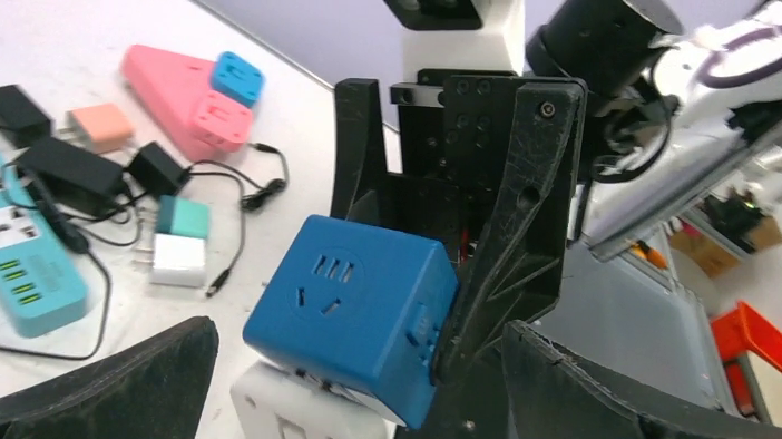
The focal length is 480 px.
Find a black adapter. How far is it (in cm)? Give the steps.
Pixel: (82, 178)
Edges: (61, 201), (86, 150)
Apparent size = sqrt((86 - 61)^2 + (201 - 150)^2) = 57 px
Physical size: about 4.9 cm
Depth = focal length * physical size / apparent size = 480 * 4.9 / 57 = 41.3 cm
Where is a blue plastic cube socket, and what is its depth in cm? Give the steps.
Pixel: (345, 322)
Edges: (330, 380), (400, 233)
Apparent size = sqrt((400 - 330)^2 + (380 - 233)^2) = 163 px
Physical size: about 5.7 cm
Depth = focal length * physical size / apparent size = 480 * 5.7 / 163 = 16.8 cm
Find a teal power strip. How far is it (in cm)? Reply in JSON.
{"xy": [10, 242], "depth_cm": 35.1}
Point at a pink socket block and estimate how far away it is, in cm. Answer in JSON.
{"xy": [204, 123], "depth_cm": 48.4}
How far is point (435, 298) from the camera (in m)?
0.178
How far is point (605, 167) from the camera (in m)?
0.311
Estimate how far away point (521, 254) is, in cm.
21.4
